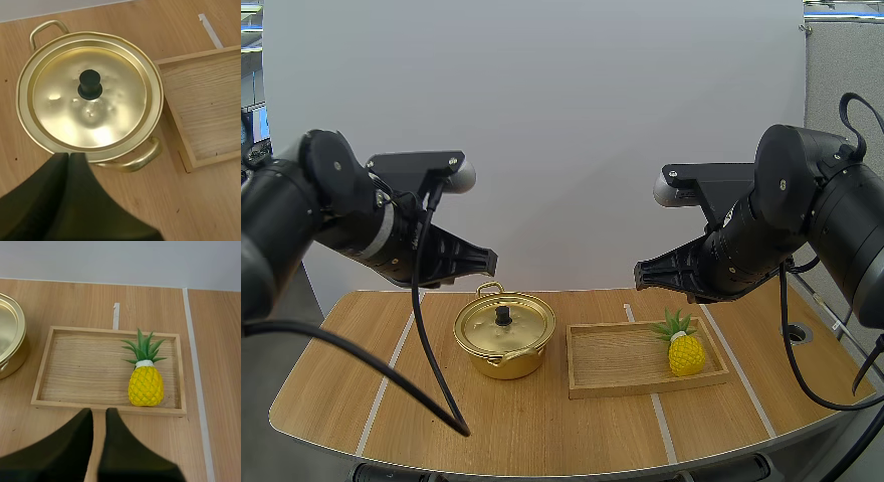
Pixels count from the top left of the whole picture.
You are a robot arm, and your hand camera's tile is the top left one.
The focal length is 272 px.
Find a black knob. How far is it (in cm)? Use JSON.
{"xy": [91, 85], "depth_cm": 28.9}
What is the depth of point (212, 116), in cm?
37.1
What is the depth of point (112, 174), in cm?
34.1
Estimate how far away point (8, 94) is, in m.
0.393
